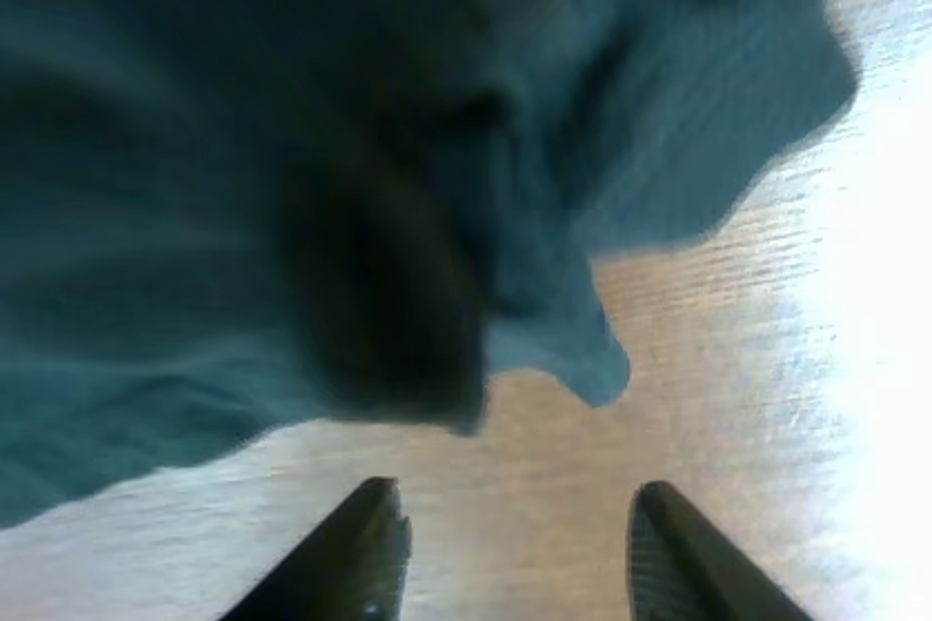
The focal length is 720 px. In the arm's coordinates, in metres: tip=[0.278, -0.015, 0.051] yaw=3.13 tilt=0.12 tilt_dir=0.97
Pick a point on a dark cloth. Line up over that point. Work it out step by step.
Dark cloth: pixel (256, 107)
Where the gripper would land: (534, 278)
Offset right in the image ≈ -0.053 m
Offset up in the image ≈ 0.032 m
Image right, in the arm's axes = (cos(yaw), sin(yaw)) = (cos(3.13), sin(3.13)) = (-1.000, 0.012)
Image up, in the arm's axes = (-sin(yaw), cos(yaw)) = (-0.012, -1.000)
Move = offset right × image right + offset up × image up = -0.053 × (-1.000, 0.012) + 0.032 × (-0.012, -1.000) = (0.053, -0.033) m
New position = tip + move = (0.278, -0.015) + (0.053, -0.033) = (0.331, -0.048) m
Length of the move = √(0.053² + (-0.033)²) = 0.062 m
Lined up to begin with (within 0.02 m)? 0.062 ≥ 0.02, so no
